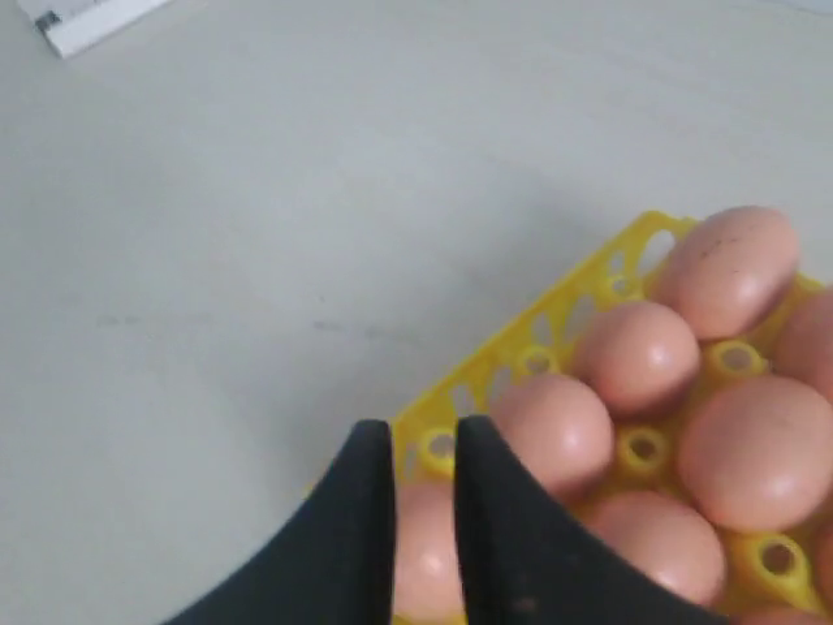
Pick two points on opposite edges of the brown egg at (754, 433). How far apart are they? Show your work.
Real size: about 4.4 cm
Endpoints: (754, 376), (754, 530)
Size in the image = 530 - 376 = 154 px
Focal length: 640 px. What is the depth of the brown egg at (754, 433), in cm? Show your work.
Depth = focal length * real size / size in the image = 640 * 4.4 / 154 = 18.3 cm
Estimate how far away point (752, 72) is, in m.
0.38
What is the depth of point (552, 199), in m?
0.35
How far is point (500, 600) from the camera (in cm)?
7.0
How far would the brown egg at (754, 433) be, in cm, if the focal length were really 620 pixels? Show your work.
Depth = focal length * real size / size in the image = 620 * 4.4 / 154 = 17.7 cm
